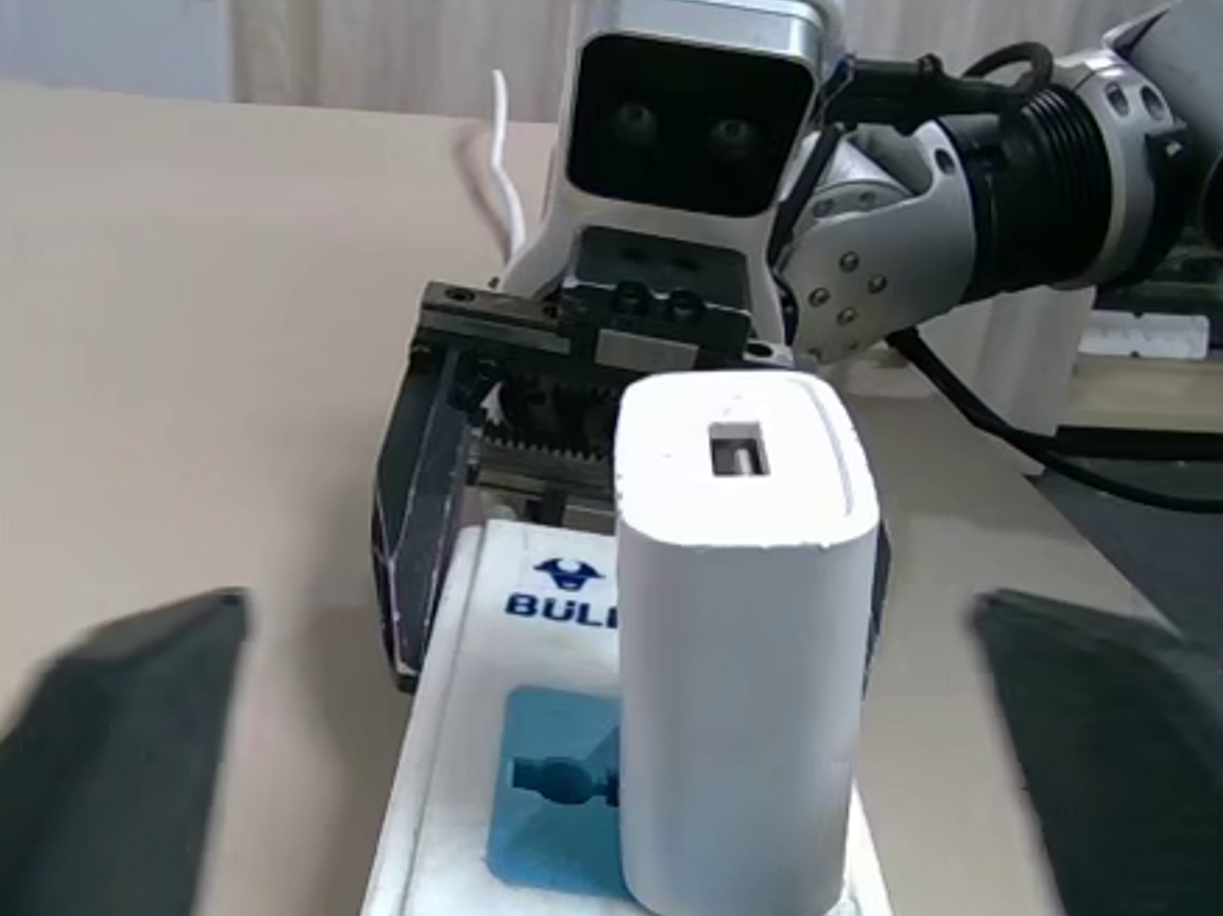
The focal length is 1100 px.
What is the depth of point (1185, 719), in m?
0.07
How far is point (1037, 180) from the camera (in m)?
0.29
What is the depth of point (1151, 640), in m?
0.08
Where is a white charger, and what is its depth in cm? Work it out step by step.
Position in the image: (744, 638)
Edges: (621, 647), (869, 647)
Span in the image = 869 - 621 = 248 px
Physical span: about 2.4 cm
Distance = focal length * physical span / span in the image = 1100 * 2.4 / 248 = 10.6 cm
